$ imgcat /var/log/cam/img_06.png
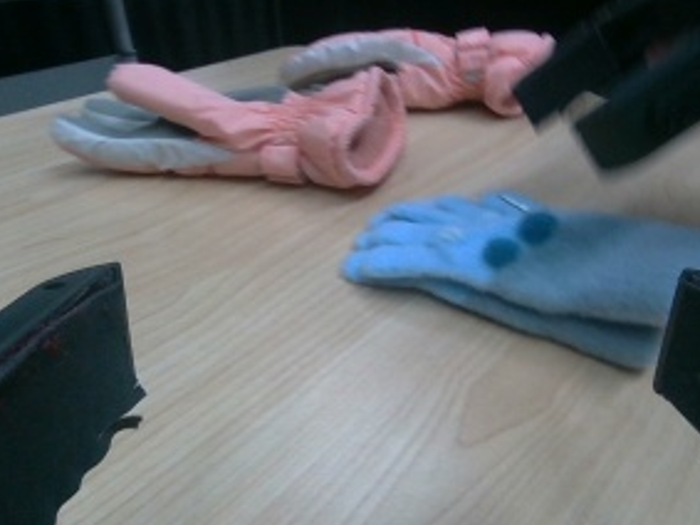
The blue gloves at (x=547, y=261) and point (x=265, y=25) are 58.1 in apart.
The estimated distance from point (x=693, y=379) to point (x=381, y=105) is 11.1 in.
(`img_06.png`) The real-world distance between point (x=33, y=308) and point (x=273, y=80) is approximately 19.0 in.
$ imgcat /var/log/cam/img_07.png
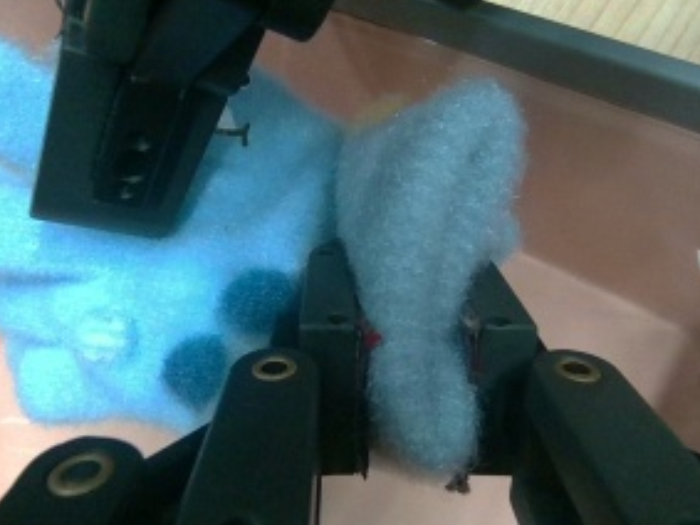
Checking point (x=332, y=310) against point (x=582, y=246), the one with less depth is point (x=332, y=310).
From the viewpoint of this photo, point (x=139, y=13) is 2.8 in away.
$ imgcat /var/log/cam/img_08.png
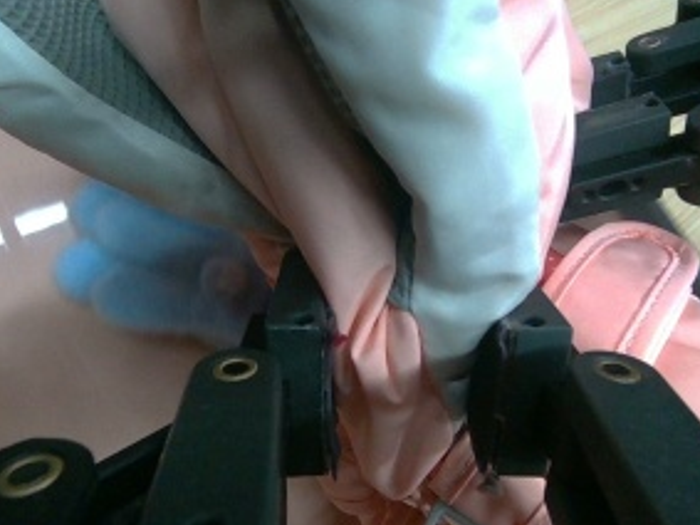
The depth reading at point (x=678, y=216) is 12.5 in.
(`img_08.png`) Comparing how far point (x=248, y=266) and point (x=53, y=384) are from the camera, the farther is point (x=248, y=266).
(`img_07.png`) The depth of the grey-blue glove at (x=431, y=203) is 3.3 in.
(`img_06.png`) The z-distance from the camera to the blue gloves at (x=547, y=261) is 7.6 in.
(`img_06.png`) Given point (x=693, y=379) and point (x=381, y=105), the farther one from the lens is point (x=381, y=105).
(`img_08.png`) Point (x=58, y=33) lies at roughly 3.0 in from the camera.
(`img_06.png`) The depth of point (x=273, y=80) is 20.3 in.
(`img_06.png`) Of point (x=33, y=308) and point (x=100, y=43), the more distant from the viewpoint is point (x=100, y=43).
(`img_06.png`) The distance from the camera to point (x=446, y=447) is 6.2 in.
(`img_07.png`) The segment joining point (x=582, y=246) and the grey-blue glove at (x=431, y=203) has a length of 3.4 in.
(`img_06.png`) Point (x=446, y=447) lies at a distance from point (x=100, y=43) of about 65.7 in.
